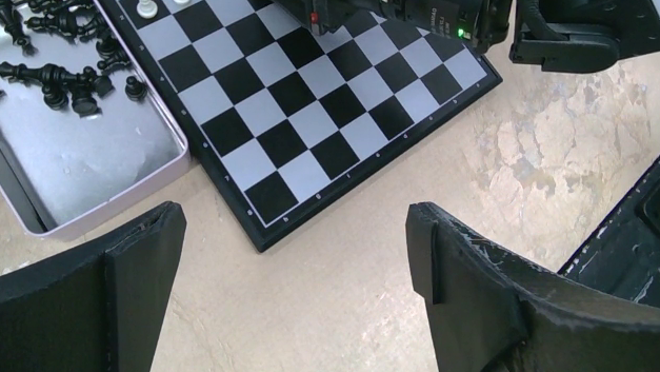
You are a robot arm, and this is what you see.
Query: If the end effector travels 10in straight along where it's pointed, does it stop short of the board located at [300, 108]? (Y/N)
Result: N
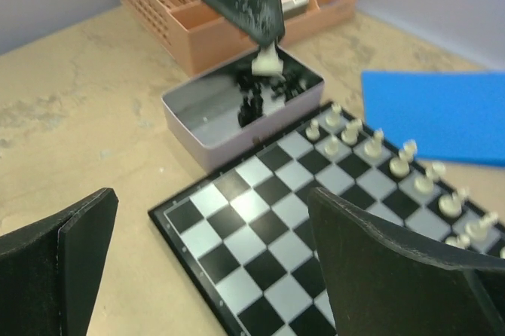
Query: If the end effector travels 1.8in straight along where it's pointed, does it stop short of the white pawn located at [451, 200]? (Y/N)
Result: Y
